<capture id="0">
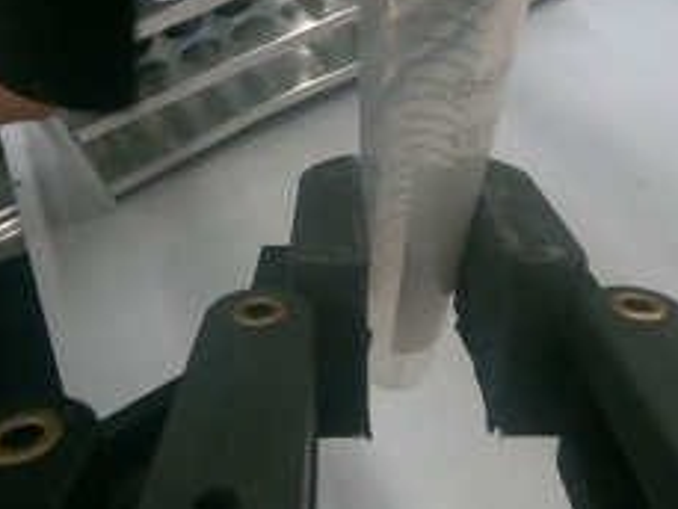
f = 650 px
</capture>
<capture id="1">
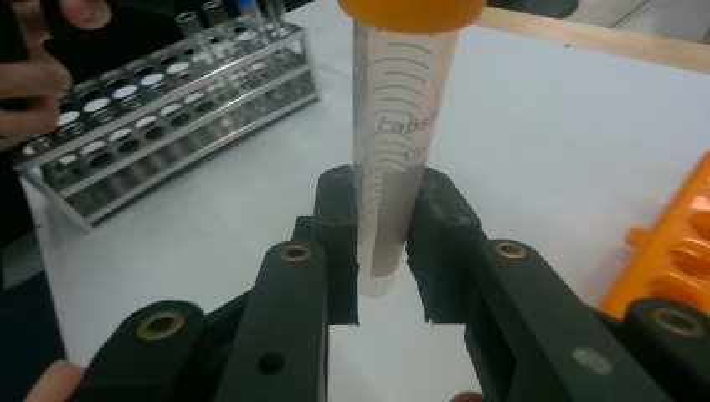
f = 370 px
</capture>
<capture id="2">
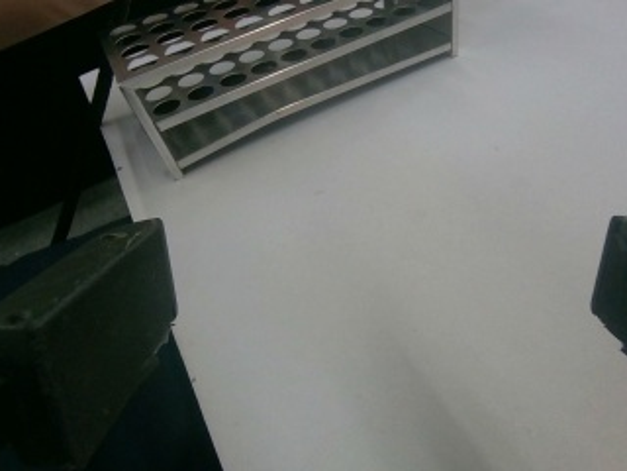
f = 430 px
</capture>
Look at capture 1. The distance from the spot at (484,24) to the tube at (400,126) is 19.6 inches.
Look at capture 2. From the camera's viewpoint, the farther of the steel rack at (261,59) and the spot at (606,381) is the steel rack at (261,59).
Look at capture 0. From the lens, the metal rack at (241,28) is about 10.4 inches away.
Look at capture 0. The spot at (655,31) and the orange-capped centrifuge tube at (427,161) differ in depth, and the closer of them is the orange-capped centrifuge tube at (427,161).
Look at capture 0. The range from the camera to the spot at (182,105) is 10.7 inches.
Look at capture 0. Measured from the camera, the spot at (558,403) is 3.2 inches away.
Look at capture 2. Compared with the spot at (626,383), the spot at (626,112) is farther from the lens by 4.0 inches.
